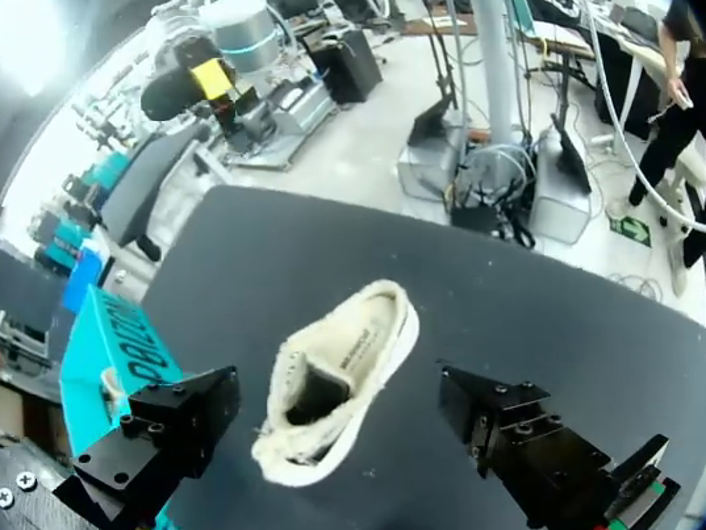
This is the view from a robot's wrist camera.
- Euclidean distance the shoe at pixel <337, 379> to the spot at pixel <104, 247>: 143.0 cm
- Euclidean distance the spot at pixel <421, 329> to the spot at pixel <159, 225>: 259.7 cm
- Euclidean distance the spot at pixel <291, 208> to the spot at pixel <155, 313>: 39.2 cm
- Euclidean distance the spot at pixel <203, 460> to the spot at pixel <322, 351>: 21.3 cm
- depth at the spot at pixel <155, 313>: 50.5 cm
